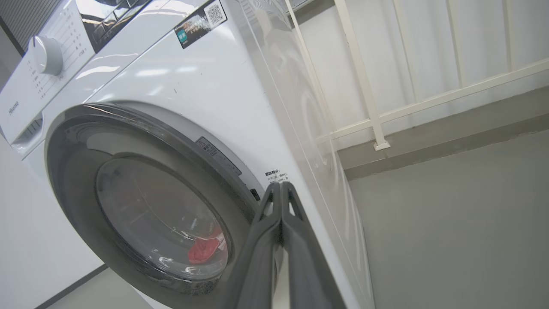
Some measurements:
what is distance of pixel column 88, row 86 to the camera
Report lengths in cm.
About 30.9 centimeters.
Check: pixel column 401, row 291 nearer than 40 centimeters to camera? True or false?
False.
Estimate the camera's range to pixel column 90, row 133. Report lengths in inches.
About 11.7 inches.
